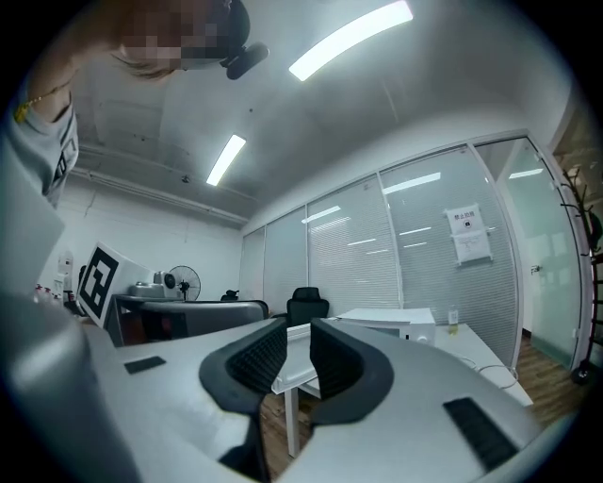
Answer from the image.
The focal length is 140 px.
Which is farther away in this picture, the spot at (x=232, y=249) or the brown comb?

I don't see the brown comb anywhere in the frame.

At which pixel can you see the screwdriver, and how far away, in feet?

I don't see any screwdriver in this image.

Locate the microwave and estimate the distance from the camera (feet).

(x=390, y=323), 1.6 feet

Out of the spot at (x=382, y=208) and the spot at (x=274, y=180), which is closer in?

The spot at (x=382, y=208).

